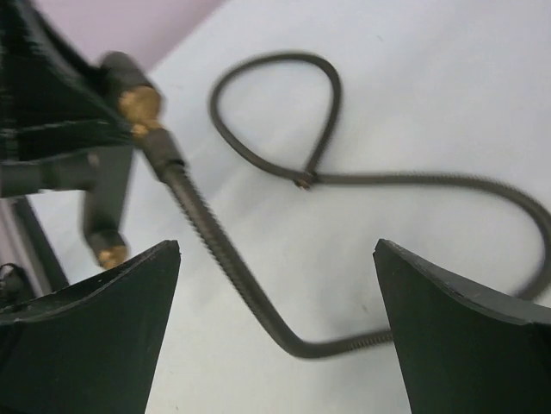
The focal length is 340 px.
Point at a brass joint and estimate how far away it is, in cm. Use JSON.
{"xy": [139, 103], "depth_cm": 20.4}
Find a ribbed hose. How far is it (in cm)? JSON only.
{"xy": [195, 209], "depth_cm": 18.5}
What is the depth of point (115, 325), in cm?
9.3
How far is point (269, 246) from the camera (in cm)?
39.1
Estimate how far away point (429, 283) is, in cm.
9.5
